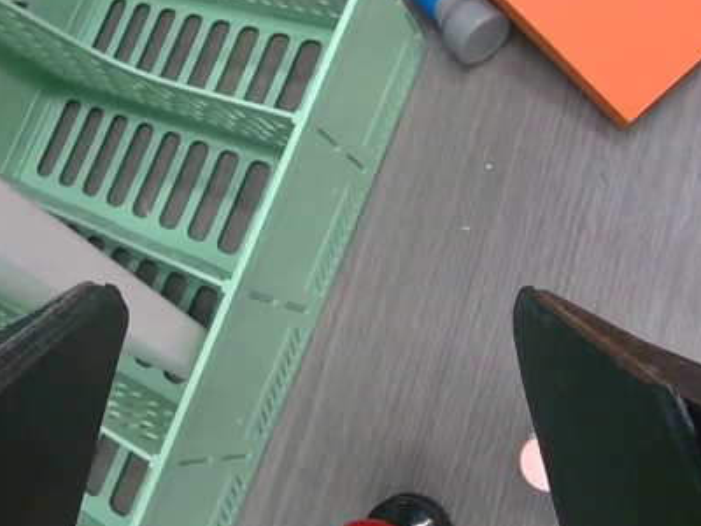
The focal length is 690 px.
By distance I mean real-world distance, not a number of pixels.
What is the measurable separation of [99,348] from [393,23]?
251 mm

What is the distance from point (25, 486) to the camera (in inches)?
4.11

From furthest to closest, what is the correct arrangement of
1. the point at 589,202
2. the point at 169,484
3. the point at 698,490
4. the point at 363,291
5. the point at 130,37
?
the point at 130,37 > the point at 363,291 > the point at 589,202 > the point at 169,484 > the point at 698,490

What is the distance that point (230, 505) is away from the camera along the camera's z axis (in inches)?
14.17

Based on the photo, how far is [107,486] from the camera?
1.301ft

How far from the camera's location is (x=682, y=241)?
317 millimetres

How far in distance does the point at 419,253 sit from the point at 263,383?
10.3 cm

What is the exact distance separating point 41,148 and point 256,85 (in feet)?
0.563

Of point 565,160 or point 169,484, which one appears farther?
point 565,160

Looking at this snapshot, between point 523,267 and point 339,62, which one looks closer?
point 339,62

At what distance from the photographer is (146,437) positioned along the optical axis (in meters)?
0.324

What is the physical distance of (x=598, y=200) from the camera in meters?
0.334

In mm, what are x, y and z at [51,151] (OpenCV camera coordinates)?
(-209, -78, 471)

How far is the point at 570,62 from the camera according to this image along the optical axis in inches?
12.65

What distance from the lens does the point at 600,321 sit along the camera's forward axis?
0.400ft

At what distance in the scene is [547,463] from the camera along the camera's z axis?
0.435ft

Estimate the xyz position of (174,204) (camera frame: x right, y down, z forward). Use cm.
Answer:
(-11.0, -3.7, 42.4)

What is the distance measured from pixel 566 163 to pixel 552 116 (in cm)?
2.6

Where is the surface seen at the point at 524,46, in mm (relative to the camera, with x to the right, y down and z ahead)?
(92, -115, 361)

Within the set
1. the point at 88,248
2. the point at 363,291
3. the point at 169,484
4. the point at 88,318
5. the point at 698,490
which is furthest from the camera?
the point at 363,291

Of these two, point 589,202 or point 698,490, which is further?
point 589,202

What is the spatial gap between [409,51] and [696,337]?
19.7 cm

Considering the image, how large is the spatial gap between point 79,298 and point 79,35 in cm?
41.3
